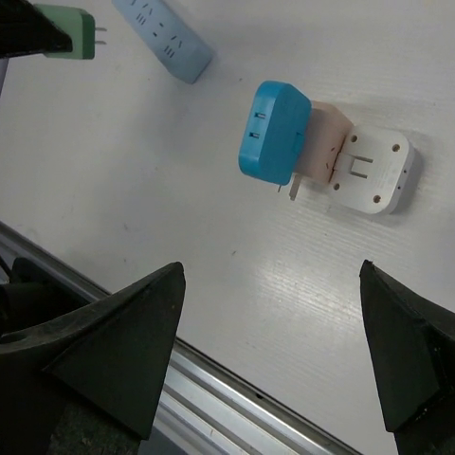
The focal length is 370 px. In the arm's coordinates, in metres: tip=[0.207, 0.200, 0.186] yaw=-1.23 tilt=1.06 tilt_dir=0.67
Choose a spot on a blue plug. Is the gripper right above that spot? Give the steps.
Blue plug: at (279, 118)
Where the gripper would land: (386, 267)
Error right in the picture ≈ -0.038 m
Error up in the picture ≈ 0.095 m
Picture right, in the arm's axes = (cos(yaw), sin(yaw)) = (cos(-1.23), sin(-1.23)) = (0.334, -0.942)
Picture up, in the arm's axes = (-sin(yaw), cos(yaw)) = (0.942, 0.334)
Move = error right × picture right + error up × picture up = -0.038 × (0.334, -0.942) + 0.095 × (0.942, 0.334) = (0.077, 0.068) m
Target = tip + move = (0.207, 0.200) + (0.077, 0.068) = (0.284, 0.268) m
Distance to move = √(0.077² + 0.068²) = 0.103 m
Lined up (within 0.02 m)? 0.103 ≥ 0.02, so no
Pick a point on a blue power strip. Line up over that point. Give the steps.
Blue power strip: at (172, 40)
Where the gripper would land: (386, 267)
Error right in the picture ≈ -0.216 m
Error up in the picture ≈ 0.242 m
Picture right, in the arm's axes = (cos(yaw), sin(yaw)) = (cos(-1.23), sin(-1.23)) = (0.334, -0.942)
Picture up, in the arm's axes = (-sin(yaw), cos(yaw)) = (0.942, 0.334)
Move = error right × picture right + error up × picture up = -0.216 × (0.334, -0.942) + 0.242 × (0.942, 0.334) = (0.156, 0.284) m
Target = tip + move = (0.207, 0.200) + (0.156, 0.284) = (0.363, 0.484) m
Distance to move = √(0.156² + 0.284²) = 0.324 m
Lined up to begin with (within 0.02 m)? 0.324 ≥ 0.02, so no
